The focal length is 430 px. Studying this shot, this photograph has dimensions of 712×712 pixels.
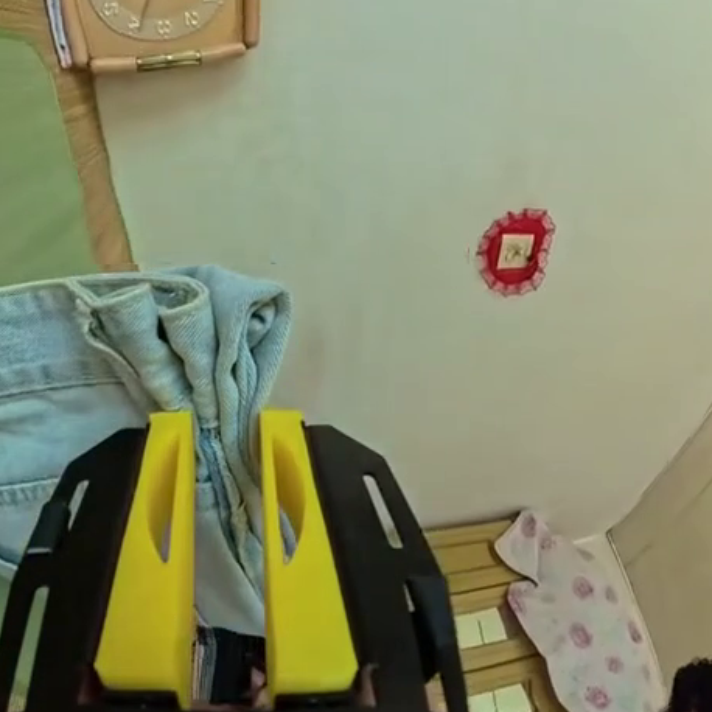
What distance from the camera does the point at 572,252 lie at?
151.1 centimetres

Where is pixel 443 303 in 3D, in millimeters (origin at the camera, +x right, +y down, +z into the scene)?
(304, -179, 1521)

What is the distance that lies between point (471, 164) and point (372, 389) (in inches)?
34.14

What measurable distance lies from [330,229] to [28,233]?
84.4 centimetres

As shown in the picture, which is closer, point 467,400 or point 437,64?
point 437,64

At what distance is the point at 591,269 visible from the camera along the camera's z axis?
1.57 metres

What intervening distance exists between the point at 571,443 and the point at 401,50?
1921mm

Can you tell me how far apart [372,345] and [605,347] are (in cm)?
106.9

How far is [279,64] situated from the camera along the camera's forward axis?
38.12 inches

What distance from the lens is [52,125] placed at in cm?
65.4

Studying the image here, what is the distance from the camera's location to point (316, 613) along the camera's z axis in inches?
2.60

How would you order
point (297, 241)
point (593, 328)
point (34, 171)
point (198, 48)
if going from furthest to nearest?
point (593, 328) > point (297, 241) > point (198, 48) > point (34, 171)

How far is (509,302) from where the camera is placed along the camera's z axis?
1579 mm

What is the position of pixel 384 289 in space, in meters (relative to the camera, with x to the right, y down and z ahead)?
(0.097, -0.213, 1.436)

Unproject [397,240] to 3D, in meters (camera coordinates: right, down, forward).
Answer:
(0.134, -0.351, 1.342)

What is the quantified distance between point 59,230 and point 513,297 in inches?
55.90

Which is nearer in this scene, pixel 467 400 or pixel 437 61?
pixel 437 61

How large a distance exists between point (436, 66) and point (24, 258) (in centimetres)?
109.0

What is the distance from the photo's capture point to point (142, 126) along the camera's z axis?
0.96 metres

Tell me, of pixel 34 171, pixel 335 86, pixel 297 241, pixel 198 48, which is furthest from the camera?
pixel 297 241

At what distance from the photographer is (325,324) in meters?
1.47

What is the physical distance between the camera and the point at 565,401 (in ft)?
6.46
